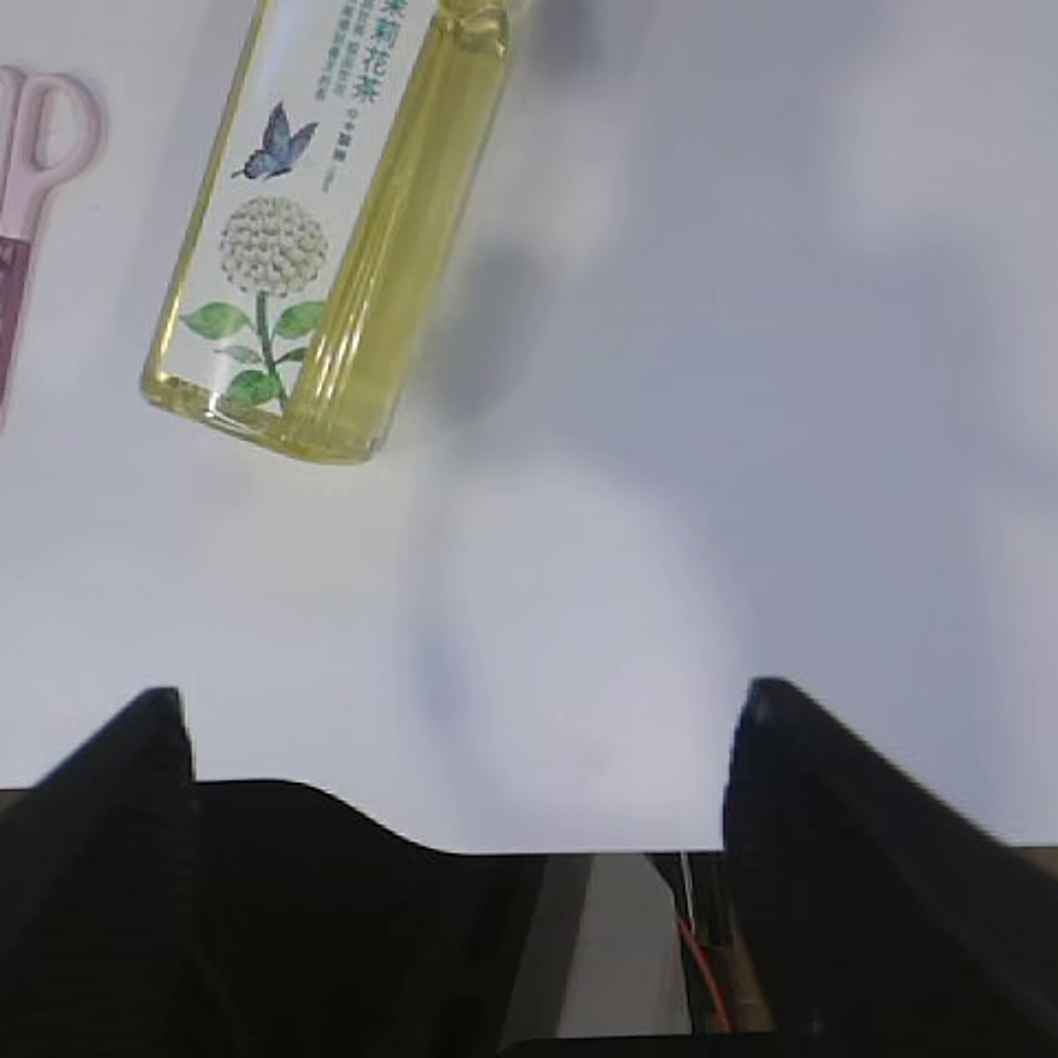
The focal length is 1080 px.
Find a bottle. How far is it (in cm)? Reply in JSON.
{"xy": [360, 109], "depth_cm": 26.9}
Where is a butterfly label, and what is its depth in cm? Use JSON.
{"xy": [331, 65], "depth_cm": 27.0}
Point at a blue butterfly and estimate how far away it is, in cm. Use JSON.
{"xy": [281, 148], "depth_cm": 27.3}
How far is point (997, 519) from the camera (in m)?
0.295
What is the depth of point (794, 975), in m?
0.101
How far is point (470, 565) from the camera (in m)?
0.326
